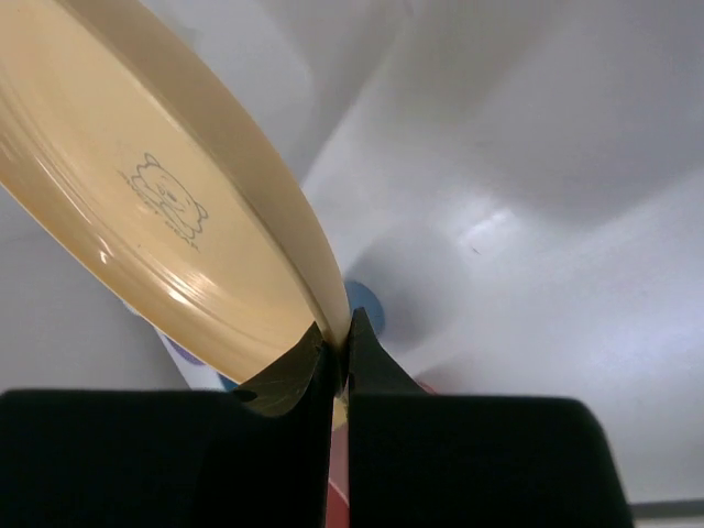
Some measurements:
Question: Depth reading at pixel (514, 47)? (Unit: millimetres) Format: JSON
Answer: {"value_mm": 233}

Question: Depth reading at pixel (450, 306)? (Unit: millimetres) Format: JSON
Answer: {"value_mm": 324}

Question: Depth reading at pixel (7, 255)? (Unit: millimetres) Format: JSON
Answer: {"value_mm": 815}

